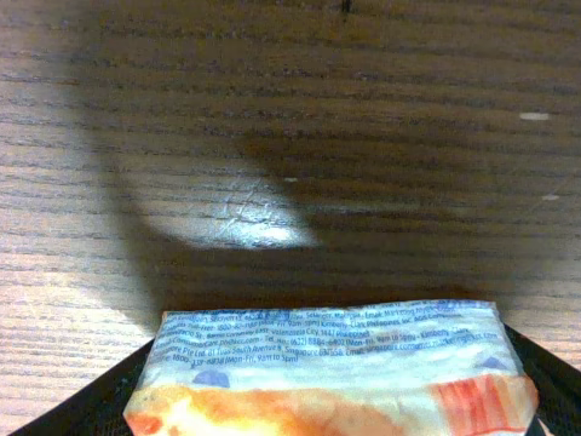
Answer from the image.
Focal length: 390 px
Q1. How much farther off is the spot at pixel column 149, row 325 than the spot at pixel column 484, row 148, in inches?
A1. 1

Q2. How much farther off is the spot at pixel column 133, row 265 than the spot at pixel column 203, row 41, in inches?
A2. 1

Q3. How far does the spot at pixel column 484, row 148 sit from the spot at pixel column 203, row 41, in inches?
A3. 2

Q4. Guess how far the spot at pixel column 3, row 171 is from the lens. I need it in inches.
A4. 3

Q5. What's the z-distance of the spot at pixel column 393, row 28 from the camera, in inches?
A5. 2

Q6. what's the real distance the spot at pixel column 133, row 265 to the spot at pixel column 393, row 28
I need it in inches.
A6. 3

